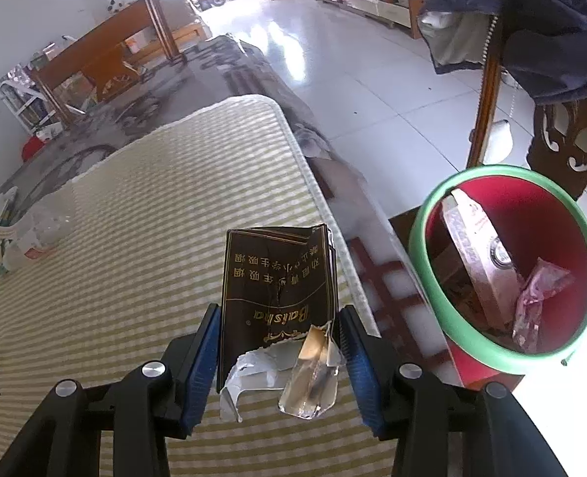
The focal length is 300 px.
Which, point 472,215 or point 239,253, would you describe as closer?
point 239,253

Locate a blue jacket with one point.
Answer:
(565, 15)

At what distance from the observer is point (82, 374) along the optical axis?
0.680 feet

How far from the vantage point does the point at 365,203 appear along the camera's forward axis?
245mm

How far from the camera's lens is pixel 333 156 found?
0.29 metres

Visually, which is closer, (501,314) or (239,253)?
(239,253)

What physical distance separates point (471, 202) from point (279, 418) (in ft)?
0.98

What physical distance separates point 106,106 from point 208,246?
59.0cm

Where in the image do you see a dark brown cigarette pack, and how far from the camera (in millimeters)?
[279, 286], 115 millimeters

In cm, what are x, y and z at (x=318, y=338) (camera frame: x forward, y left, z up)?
(10.0, -0.9, -3.4)

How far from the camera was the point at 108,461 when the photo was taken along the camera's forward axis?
6.21 inches

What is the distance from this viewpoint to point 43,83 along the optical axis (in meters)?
0.53

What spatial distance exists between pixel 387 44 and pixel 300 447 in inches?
98.16

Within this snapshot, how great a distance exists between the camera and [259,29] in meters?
2.76

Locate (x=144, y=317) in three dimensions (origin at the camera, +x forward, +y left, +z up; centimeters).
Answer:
(22.6, 12.4, -6.7)

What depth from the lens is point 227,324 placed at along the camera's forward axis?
0.11 m

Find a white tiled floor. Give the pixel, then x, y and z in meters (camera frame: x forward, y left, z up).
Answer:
(377,69), at (1.710, -0.564, 1.100)

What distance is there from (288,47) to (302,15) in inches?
39.80

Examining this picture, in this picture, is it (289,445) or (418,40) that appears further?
(418,40)

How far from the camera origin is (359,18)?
2347 mm
